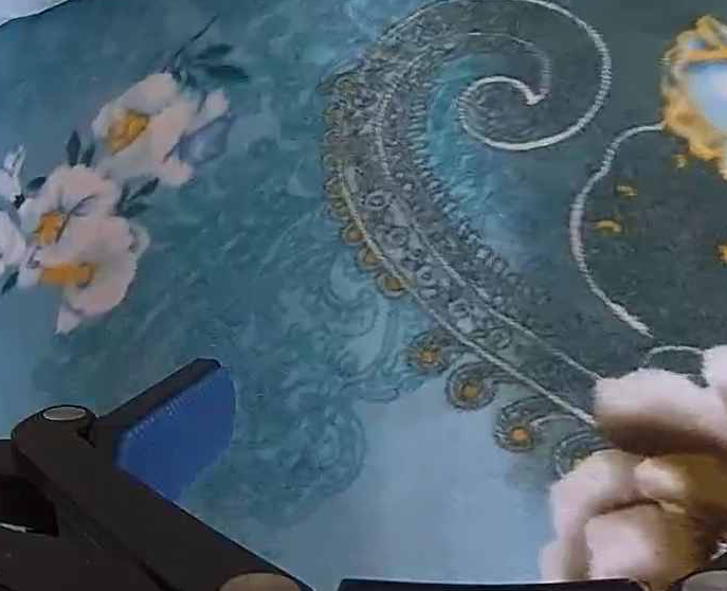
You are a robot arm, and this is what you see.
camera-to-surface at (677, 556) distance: 11.3 inches
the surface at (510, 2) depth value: 14.9 inches
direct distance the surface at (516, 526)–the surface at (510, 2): 10.0 inches
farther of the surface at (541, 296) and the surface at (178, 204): the surface at (178, 204)
